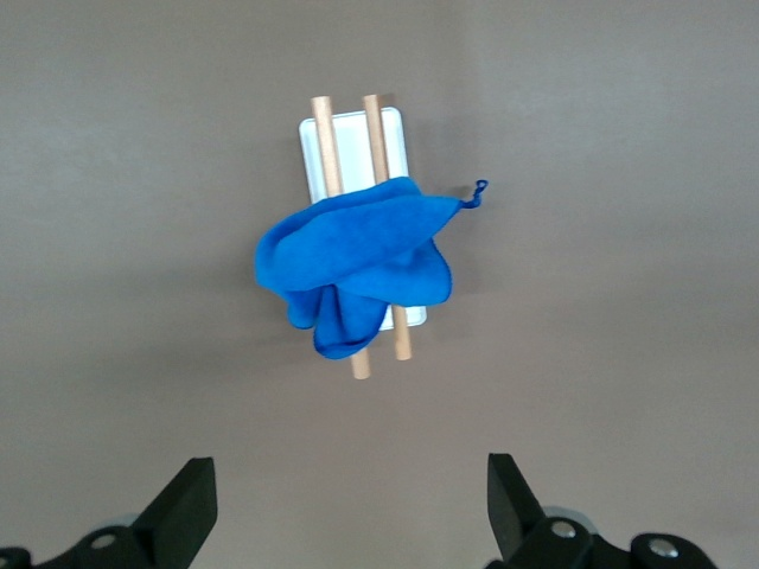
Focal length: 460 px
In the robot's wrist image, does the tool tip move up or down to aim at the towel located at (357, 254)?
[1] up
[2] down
[1]
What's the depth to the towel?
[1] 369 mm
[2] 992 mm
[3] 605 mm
[1]
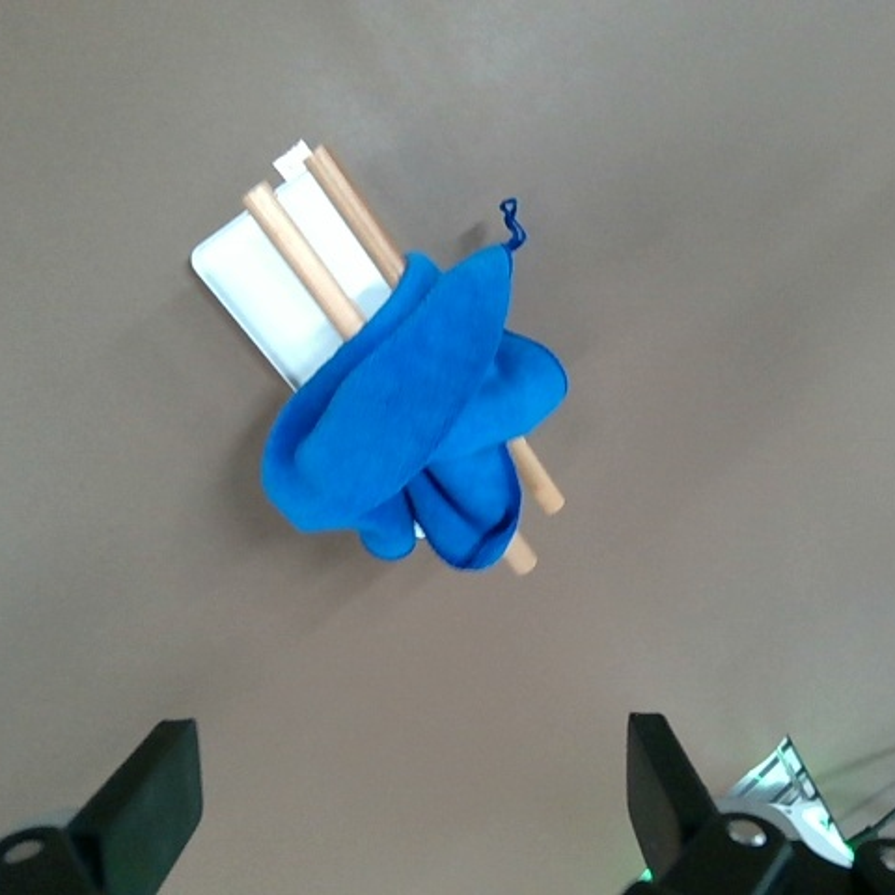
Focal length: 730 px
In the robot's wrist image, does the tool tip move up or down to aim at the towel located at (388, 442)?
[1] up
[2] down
[1]
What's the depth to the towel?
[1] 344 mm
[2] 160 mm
[1]
